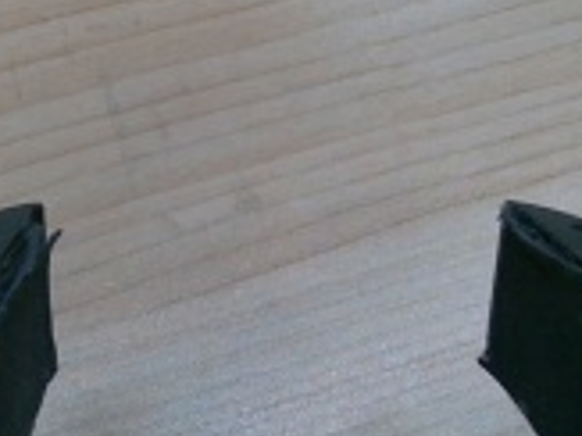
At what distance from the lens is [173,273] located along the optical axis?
148 millimetres

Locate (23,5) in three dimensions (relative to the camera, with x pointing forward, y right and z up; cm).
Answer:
(17.8, -6.4, 5.1)

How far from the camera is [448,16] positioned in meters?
0.187

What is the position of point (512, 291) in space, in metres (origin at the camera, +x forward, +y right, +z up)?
(0.100, 0.027, -0.009)

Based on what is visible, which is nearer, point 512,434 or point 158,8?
point 512,434

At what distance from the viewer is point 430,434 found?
138 mm

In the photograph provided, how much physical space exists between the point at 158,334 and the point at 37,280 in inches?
2.02

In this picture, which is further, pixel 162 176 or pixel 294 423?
pixel 162 176

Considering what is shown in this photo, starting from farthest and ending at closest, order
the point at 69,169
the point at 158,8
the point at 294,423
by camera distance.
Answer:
1. the point at 158,8
2. the point at 69,169
3. the point at 294,423

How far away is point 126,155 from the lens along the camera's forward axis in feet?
0.524

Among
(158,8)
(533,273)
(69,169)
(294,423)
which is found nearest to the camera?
(533,273)

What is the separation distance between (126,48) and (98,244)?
51 mm

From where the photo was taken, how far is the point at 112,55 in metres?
0.173

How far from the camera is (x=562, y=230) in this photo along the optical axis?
0.095 meters

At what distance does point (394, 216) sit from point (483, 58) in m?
0.048

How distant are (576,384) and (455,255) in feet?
0.226

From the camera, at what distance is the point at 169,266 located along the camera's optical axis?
5.85 inches

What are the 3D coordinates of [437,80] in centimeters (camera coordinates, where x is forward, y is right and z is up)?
(17.7, 3.2, 3.1)

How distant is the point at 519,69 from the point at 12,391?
137 millimetres

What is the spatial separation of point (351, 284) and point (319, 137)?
0.112 ft

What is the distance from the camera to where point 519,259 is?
9.8 cm

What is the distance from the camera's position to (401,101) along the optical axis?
0.174 meters

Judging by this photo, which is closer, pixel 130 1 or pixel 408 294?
pixel 408 294
